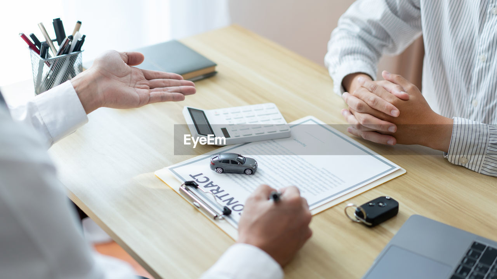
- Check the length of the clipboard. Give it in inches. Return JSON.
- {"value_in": 11.0}
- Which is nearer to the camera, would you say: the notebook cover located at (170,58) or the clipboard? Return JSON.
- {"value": "clipboard"}
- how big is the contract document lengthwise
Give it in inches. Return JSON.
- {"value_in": 11.9}
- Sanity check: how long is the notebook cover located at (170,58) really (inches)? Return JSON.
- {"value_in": 8.3}
